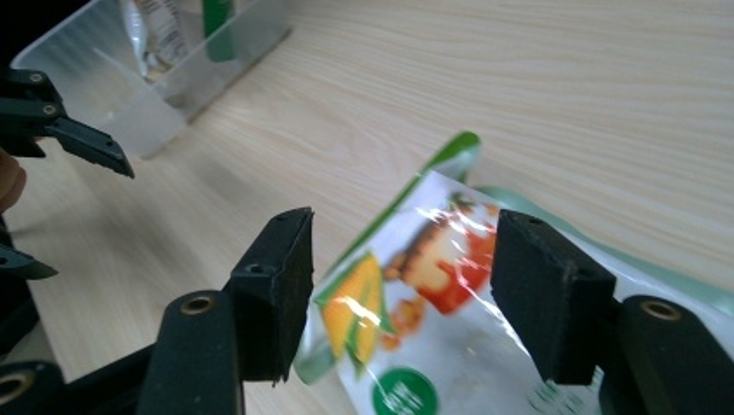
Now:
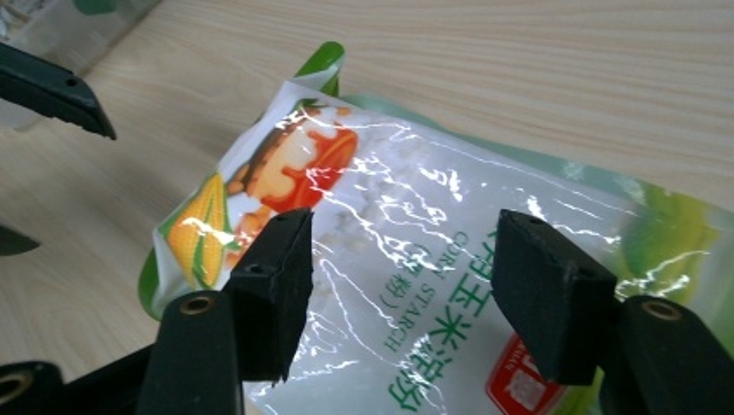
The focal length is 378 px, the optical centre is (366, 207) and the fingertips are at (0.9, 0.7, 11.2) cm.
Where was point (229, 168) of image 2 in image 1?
[384, 252]
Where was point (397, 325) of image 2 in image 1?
out of view
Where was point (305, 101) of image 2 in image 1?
[453, 195]
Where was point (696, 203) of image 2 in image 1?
out of view
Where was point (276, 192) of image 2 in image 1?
[431, 284]
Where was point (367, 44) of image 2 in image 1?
[483, 121]
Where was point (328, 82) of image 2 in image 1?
[462, 169]
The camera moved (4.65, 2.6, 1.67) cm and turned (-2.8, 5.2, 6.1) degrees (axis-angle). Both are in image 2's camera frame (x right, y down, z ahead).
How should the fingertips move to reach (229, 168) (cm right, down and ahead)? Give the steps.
Same point in image 1: (384, 252)
Lens distortion: small
Corrected for the turn = (384, 252) rotated by (2.8, -5.2, -6.1) degrees = (353, 233)
Parallax in x = 353 - 229 = 124 px
Pixels from centre = 353 - 366 = -13 px
Depth = (focal length * move right - pixels from centre * move ahead) / parallax = (378 * 4.65 - (-13) * 1.67) / 124 = (1757.7 - (-21.71)) / 124 = 1779.41 / 124 = 14.4 cm
Right of the camera = (x - centre x) * depth / focal length = (229 - 366) * 14.4 / 378 = -5.2 cm
Down from the camera = (y - centre y) * depth / focal length = (168 - 207) * 14.4 / 378 = -1.5 cm
From the fingertips = (right, down, depth) - fingertips = (-5.2, -1.5, 14.4) - (0.9, 0.7, 11.2) = (-6.1, -2.2, 3.2) cm
Between the fingers? no
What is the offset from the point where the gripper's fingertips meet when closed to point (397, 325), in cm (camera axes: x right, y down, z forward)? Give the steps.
Same point in image 1: out of view, so can't triangulate
Depth ~ 12.1 cm
Right of the camera = (x - centre x) * depth / focal length = (397 - 366) * 12.1 / 378 = 1.0 cm
Down from the camera = (y - centre y) * depth / focal length = (325 - 207) * 12.1 / 378 = 3.8 cm
From the fingertips = (right, down, depth) - fingertips = (1.0, 3.8, 12.1) - (0.9, 0.7, 11.2) = (0.1, 3.1, 0.9) cm
Between the fingers? no
